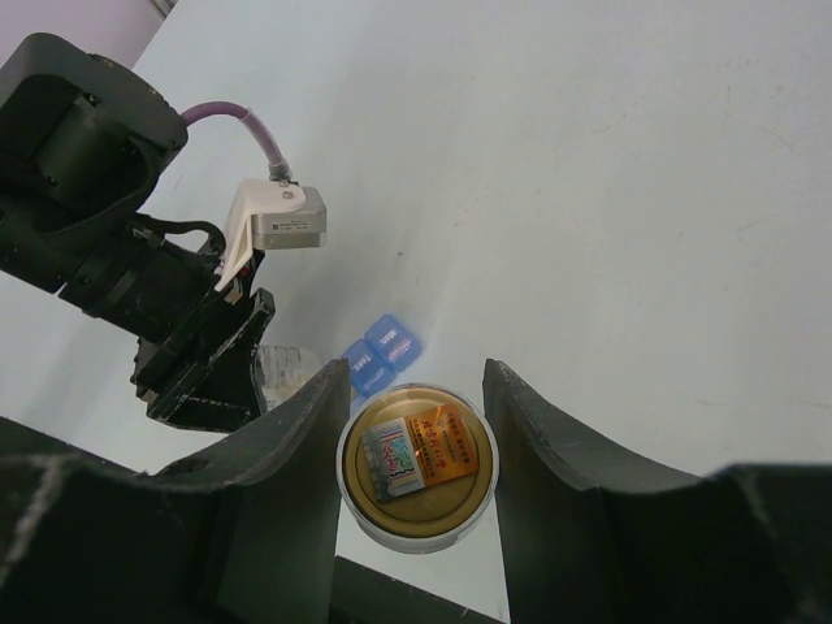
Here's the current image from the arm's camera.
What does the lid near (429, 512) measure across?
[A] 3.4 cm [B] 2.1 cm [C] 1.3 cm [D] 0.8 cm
[A] 3.4 cm
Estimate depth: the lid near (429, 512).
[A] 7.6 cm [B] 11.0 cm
[B] 11.0 cm
